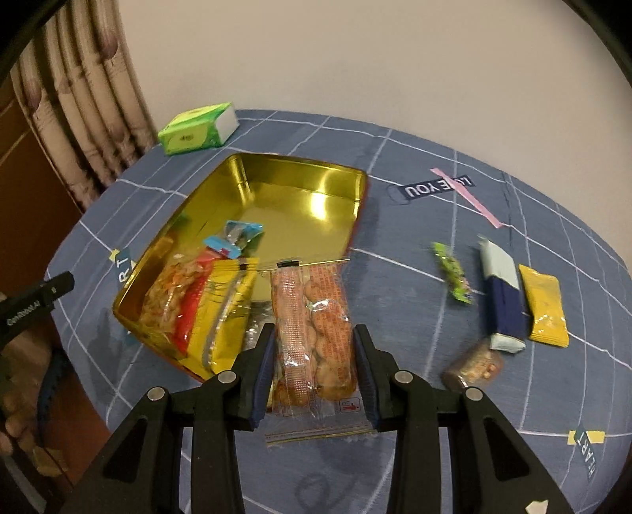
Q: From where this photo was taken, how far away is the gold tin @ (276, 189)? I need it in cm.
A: about 29.4 cm
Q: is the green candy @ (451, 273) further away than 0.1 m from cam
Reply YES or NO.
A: YES
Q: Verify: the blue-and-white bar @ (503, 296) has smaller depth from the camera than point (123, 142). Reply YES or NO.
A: YES
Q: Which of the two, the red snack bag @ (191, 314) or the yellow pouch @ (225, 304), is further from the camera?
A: the red snack bag
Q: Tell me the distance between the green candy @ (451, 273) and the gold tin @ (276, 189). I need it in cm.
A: about 22.5 cm
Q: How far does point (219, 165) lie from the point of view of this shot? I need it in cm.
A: about 25.8 cm
